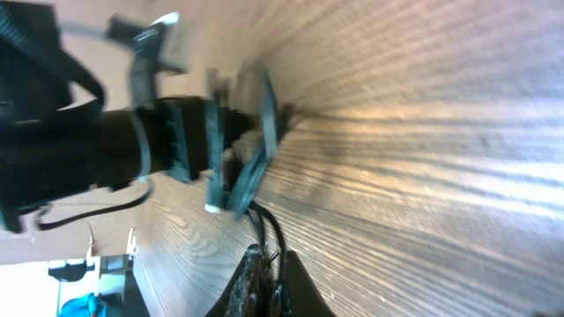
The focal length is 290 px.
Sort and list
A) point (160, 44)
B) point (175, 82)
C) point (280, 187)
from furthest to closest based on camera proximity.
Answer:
point (175, 82) → point (280, 187) → point (160, 44)

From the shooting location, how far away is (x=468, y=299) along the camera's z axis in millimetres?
134

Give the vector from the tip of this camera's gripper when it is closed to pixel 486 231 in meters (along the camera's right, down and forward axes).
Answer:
(0.095, -0.001, 0.035)

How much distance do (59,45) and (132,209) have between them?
773mm

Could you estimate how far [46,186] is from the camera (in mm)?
176

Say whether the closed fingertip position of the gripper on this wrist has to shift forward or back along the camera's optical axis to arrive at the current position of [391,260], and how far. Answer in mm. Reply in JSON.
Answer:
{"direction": "forward", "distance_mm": 73}

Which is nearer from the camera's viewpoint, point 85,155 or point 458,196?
point 458,196

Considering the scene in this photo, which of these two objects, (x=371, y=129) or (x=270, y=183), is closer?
(x=371, y=129)

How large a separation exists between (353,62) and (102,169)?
0.623 feet

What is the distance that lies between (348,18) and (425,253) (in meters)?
0.164

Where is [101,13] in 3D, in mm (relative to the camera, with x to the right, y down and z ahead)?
(-483, -390, 769)

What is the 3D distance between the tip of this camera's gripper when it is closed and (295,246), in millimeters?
151

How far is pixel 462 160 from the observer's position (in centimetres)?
14.0

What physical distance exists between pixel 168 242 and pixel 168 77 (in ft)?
1.153

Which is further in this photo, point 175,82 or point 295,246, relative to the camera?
point 175,82

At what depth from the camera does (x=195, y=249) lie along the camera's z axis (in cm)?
43.0

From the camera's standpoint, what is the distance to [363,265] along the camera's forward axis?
183 millimetres

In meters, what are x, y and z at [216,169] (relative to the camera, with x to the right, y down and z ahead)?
(-0.053, 0.011, 0.240)

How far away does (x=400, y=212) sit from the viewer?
165mm

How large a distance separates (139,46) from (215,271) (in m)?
0.275

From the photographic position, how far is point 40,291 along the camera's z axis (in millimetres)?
2866

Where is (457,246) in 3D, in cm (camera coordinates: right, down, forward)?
(8.8, 4.4, 13.9)

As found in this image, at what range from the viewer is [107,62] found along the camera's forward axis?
2.596 feet

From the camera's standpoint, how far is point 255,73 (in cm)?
31.4

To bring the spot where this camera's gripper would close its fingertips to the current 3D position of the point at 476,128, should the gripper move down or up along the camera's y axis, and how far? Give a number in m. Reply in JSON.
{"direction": "up", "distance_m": 0.049}

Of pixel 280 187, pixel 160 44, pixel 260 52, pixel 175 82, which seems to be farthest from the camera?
pixel 175 82

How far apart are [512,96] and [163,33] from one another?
0.227 m
